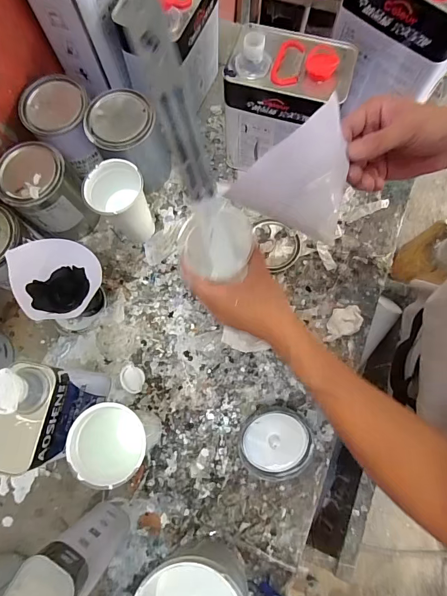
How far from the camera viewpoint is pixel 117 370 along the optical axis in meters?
0.575

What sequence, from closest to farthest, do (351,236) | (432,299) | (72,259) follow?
(432,299), (72,259), (351,236)

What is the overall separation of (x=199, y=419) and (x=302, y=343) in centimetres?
25.0

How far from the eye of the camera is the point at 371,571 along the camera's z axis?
118.8 cm

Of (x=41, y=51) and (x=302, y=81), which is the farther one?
(x=41, y=51)

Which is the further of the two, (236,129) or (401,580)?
(401,580)

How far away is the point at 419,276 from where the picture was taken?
126.0cm

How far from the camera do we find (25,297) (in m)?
0.498

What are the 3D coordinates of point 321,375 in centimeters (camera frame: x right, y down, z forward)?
(9.7, 7.6, 36.0)

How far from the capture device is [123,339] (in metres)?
0.586

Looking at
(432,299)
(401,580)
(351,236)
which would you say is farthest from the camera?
(401,580)

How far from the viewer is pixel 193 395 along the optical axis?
22.11 inches

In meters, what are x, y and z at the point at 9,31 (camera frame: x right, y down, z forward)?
(-0.297, -0.371, 0.508)

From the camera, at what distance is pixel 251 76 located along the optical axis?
48.4 centimetres

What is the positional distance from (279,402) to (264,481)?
0.111m

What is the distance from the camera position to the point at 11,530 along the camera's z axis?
0.532 m

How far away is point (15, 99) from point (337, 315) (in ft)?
1.939

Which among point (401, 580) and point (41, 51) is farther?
point (401, 580)

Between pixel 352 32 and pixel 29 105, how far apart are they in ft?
1.570

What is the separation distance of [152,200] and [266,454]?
46.1 centimetres

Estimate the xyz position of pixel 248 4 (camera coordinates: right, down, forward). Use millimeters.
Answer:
(66, -760, 947)

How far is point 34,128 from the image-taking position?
54.8cm

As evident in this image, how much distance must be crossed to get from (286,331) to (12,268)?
1.218 feet
